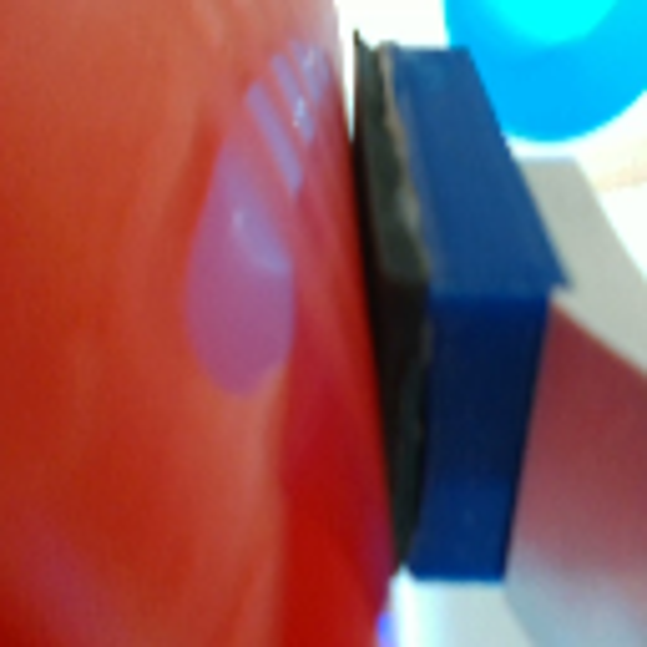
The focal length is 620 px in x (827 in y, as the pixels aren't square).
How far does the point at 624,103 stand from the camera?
287 mm

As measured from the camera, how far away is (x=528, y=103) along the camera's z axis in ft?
0.970

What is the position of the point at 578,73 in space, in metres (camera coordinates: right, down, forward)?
(0.121, -0.089, 0.301)

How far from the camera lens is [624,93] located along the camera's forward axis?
0.288 metres

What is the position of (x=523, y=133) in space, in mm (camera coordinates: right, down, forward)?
(91, -64, 286)

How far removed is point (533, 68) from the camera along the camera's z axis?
1.003 ft

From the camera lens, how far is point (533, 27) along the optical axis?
0.304 m

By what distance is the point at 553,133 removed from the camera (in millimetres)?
288

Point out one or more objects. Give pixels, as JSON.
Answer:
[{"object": "red cup", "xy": [179, 331]}]

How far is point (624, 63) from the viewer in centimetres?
29.3

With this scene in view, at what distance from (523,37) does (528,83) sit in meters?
0.017

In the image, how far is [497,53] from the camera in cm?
30.1
